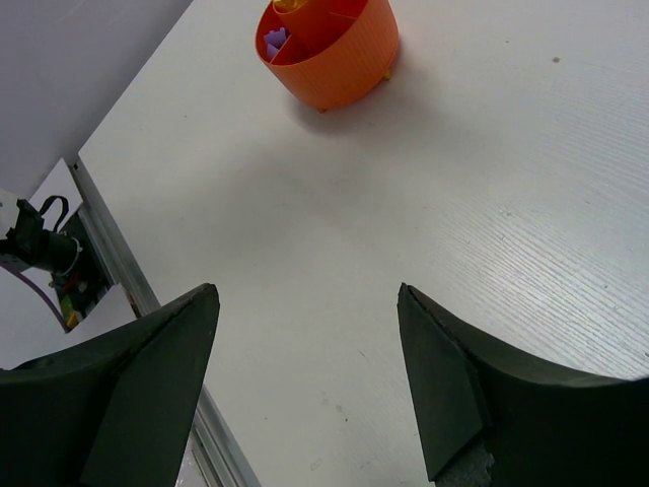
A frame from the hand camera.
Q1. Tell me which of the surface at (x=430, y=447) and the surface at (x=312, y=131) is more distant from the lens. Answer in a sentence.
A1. The surface at (x=312, y=131), it's more distant.

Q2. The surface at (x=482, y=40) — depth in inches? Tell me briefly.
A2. 16.3 inches, roughly.

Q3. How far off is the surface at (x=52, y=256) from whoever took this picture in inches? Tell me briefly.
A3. Looks like 23.9 inches.

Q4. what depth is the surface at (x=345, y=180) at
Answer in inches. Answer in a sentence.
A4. I'd say 17.4 inches.

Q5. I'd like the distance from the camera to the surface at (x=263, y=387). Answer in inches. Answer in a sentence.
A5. I'd estimate 15.9 inches.

